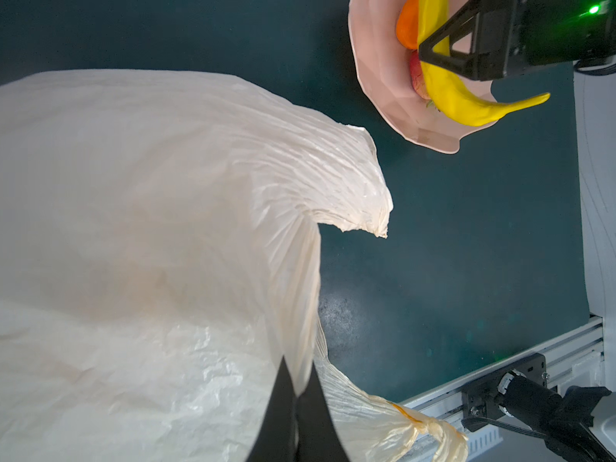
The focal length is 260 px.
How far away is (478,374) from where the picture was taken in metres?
0.44

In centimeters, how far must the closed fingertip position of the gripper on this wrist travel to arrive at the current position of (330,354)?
27.0

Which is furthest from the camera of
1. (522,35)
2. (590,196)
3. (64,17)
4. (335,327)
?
(590,196)

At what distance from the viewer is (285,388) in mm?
76

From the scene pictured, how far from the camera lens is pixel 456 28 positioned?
23.9 centimetres

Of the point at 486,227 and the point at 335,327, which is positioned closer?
the point at 335,327

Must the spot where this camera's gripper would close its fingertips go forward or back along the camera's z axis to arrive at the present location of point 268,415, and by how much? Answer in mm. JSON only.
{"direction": "back", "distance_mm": 28}

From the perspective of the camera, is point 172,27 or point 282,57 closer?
point 172,27

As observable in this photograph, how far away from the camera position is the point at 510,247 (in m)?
0.46

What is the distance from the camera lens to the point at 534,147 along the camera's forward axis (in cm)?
47.3

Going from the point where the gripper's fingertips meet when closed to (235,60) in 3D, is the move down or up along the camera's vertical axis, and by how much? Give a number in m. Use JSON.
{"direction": "up", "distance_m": 0.225}

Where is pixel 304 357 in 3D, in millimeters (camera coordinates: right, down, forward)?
(-1, 40, 89)

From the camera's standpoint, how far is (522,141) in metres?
0.46

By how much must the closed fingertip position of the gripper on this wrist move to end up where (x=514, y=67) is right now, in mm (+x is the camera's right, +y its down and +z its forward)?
(163, -165, 108)

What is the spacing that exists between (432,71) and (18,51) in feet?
1.27

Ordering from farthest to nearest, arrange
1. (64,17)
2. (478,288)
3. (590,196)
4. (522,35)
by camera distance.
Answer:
(590,196)
(478,288)
(64,17)
(522,35)

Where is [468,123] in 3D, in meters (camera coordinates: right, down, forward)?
(0.165, -0.104, 0.274)

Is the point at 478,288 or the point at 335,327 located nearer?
the point at 335,327

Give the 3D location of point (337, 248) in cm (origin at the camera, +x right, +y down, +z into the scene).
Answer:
(3.7, 2.0, 33.9)

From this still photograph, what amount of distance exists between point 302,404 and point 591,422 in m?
0.48

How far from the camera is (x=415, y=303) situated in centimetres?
39.1

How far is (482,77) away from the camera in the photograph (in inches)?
8.75

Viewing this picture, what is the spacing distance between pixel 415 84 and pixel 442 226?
194mm

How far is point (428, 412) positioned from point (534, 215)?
1.190 feet

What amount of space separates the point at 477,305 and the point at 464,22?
1.237ft

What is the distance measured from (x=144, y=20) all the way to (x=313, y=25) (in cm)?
18.4

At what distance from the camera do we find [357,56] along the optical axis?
11.27 inches
